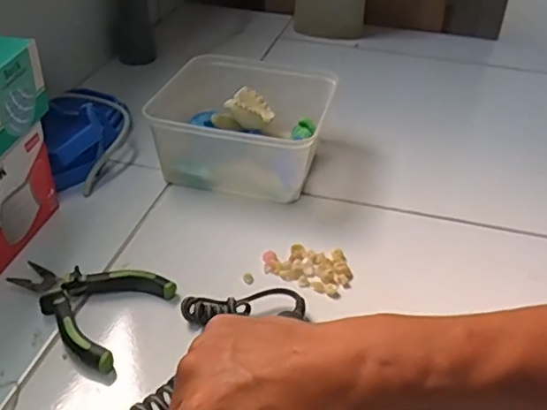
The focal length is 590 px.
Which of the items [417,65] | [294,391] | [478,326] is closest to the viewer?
[294,391]

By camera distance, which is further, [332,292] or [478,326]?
[332,292]

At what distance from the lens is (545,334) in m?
0.314

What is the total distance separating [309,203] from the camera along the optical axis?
1.792 feet

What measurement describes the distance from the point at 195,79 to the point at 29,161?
8.87 inches

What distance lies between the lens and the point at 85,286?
429 mm

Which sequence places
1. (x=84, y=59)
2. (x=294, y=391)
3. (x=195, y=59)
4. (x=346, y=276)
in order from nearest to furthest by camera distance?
(x=294, y=391)
(x=346, y=276)
(x=195, y=59)
(x=84, y=59)

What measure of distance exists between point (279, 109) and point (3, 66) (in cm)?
29.0

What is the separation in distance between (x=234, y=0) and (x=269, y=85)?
40.0 cm

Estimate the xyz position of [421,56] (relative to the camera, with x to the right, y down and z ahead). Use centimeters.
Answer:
(21.9, -21.9, 86.3)

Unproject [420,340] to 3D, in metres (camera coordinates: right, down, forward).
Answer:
(0.078, 0.072, 0.311)

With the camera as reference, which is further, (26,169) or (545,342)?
(26,169)

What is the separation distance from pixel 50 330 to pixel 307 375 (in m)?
0.205

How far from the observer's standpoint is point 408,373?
0.301 metres

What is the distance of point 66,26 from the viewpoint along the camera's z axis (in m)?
0.711

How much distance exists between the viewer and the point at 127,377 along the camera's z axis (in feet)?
1.260

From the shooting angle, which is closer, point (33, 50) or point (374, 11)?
point (33, 50)

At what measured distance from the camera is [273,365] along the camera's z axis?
0.296 meters

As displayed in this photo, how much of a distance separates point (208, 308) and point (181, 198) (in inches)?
6.10

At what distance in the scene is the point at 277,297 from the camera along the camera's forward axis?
426 mm

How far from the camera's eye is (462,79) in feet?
2.701

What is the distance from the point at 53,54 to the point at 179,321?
44.9 centimetres

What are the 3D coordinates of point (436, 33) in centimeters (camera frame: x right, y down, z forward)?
(25.1, -26.6, 90.5)
